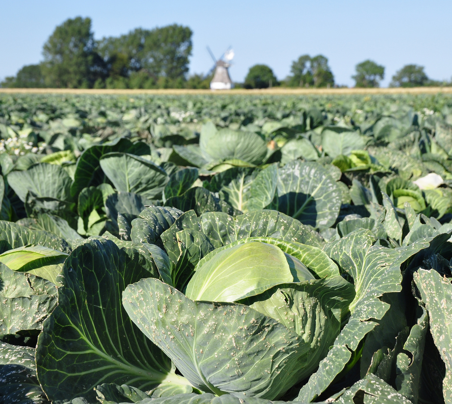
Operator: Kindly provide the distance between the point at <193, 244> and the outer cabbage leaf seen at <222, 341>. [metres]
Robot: 0.168 m
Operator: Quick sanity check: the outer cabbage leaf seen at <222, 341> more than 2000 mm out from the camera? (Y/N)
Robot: N
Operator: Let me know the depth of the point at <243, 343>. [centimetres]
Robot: 95.0 cm
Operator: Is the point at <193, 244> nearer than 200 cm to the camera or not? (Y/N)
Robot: Y
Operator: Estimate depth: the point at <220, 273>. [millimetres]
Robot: 953 mm
